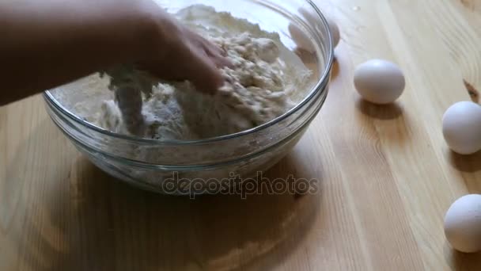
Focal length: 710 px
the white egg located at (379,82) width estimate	46 mm.
